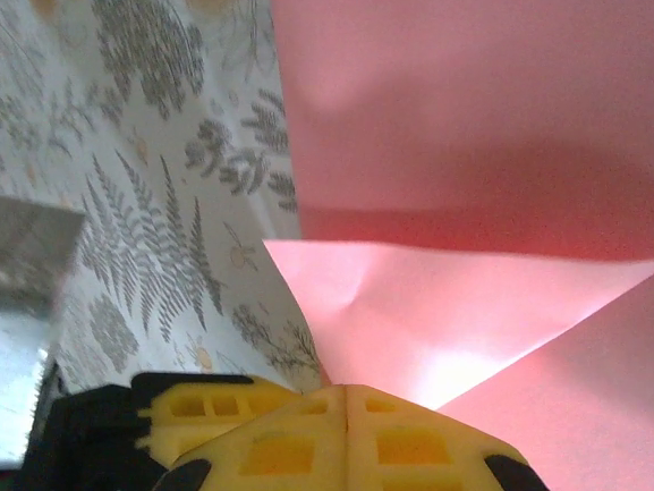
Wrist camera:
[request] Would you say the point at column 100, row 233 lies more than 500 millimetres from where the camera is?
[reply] no
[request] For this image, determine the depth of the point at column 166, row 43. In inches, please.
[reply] Around 6 inches.
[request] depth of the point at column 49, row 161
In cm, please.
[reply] It's roughly 29 centimetres from the lens.
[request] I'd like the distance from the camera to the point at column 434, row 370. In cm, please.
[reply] Somewhere near 12 centimetres.
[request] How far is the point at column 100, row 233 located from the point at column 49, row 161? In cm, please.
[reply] Straight line: 7 centimetres.
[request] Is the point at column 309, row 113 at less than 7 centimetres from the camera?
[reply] no
